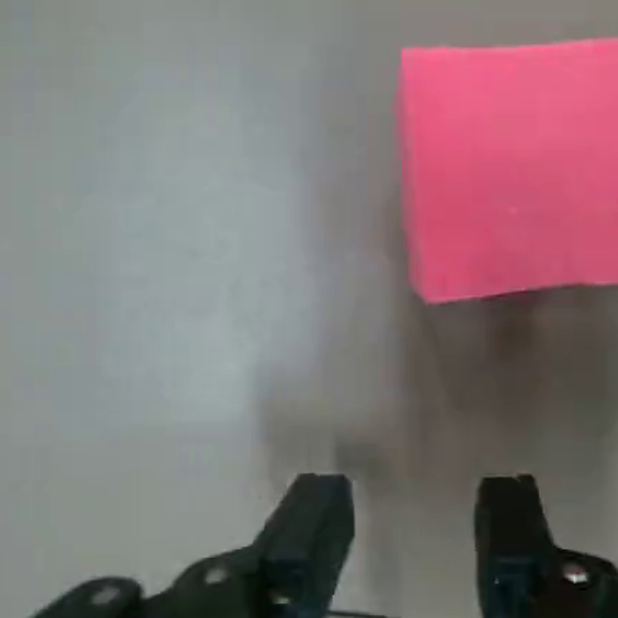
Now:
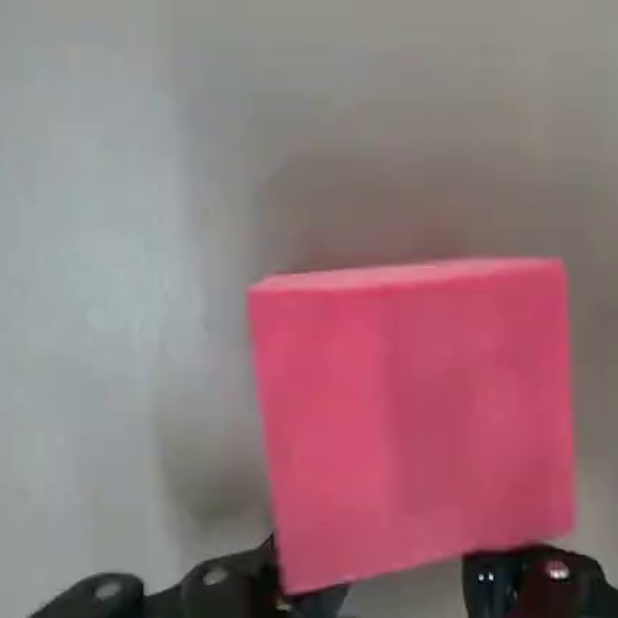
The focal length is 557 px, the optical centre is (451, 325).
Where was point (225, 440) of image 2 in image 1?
[359, 230]
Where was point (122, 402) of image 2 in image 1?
[283, 188]
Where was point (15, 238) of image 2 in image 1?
[217, 46]
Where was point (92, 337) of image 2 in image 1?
[265, 132]
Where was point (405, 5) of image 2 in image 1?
out of view
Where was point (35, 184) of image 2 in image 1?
[235, 3]
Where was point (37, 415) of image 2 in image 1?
[220, 191]
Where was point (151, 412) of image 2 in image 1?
[304, 199]
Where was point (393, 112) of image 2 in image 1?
out of view
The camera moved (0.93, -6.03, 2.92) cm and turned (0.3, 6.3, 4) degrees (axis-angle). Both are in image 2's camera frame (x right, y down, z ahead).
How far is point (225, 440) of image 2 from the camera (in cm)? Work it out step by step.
In image 1: (359, 230)
Lens distortion: small
Without the rotation = (359, 230) rotated by (-0.3, -6.3, -4) degrees = (288, 240)
Disparity in y = 240 - 440 = -200 px
Pixels from centre = 240 - 325 = -85 px
Depth = (focal length * move down - pixels from centre * move ahead) / disparity = (557 * (-6.03) - (-85) * 2.92) / (-200) = (-3358.71 - (-248.2)) / (-200) = -3110.51 / (-200) = 15.6 cm
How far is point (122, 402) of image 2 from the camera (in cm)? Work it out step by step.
In image 1: (283, 188)
Lens distortion: small
Without the rotation = (283, 188) rotated by (-0.3, -6.3, -4) degrees = (204, 200)
Disparity in y = 200 - 402 = -202 px
Pixels from centre = 200 - 325 = -125 px
Depth = (focal length * move down - pixels from centre * move ahead) / disparity = (557 * (-6.03) - (-125) * 2.92) / (-202) = (-3358.71 - (-365)) / (-202) = -2993.71 / (-202) = 14.8 cm
